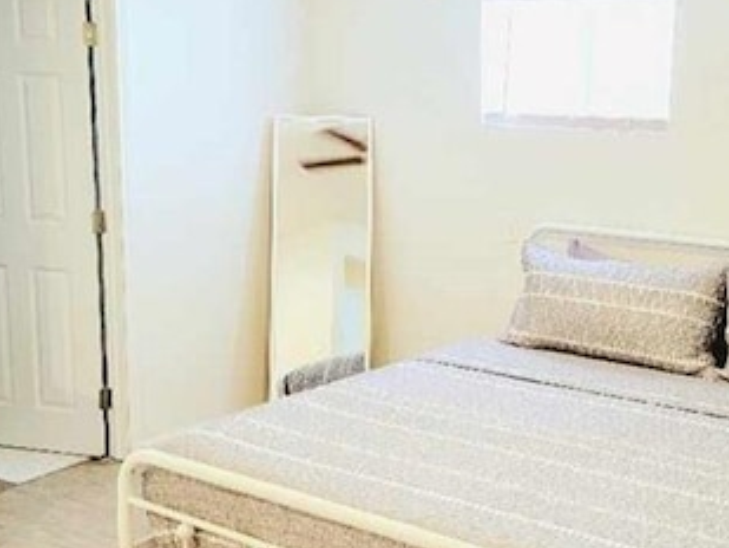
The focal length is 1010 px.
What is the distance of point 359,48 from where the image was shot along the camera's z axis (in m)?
4.50

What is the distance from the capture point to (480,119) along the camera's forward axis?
4169mm

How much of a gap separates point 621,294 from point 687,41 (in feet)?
3.25

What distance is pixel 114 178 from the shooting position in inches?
157

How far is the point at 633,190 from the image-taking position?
12.4ft

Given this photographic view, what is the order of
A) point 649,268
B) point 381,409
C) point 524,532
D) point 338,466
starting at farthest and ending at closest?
point 649,268, point 381,409, point 338,466, point 524,532

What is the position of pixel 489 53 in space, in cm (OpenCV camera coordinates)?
(52, -91, 413)

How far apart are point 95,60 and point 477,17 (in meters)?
1.51

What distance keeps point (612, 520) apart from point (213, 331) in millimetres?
2611

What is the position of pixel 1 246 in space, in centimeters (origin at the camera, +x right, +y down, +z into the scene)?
(-147, -11, 428)

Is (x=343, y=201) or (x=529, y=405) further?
(x=343, y=201)

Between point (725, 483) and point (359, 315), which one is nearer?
point (725, 483)

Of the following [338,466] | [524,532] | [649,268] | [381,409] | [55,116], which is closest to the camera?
[524,532]

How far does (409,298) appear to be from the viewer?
14.7 feet

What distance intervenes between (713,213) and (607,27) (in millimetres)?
838

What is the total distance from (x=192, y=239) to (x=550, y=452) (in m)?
2.19

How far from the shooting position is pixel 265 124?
14.7ft

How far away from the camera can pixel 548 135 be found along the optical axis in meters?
3.98

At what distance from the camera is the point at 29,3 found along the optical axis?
4.01 metres

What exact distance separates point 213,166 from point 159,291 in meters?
0.57

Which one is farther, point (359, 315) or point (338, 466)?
point (359, 315)

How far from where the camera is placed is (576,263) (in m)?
3.60

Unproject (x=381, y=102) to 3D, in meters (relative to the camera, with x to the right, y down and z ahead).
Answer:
(0.08, -0.75, 4.46)
